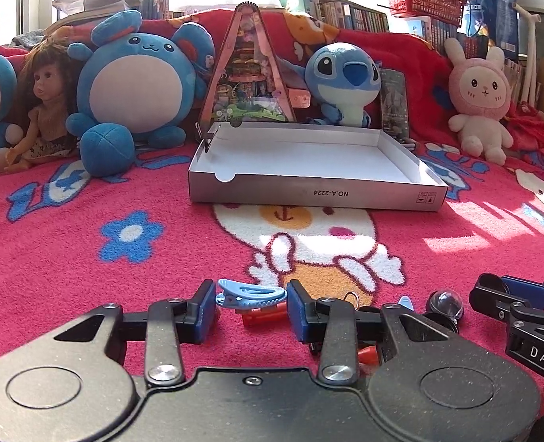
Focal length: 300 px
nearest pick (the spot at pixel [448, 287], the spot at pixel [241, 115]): the spot at pixel [448, 287]
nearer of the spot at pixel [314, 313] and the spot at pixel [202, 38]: the spot at pixel [314, 313]
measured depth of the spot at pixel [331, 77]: 18.1in
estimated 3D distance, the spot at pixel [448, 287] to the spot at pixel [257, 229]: 7.2in
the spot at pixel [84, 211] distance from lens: 10.9in
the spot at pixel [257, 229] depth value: 10.8in
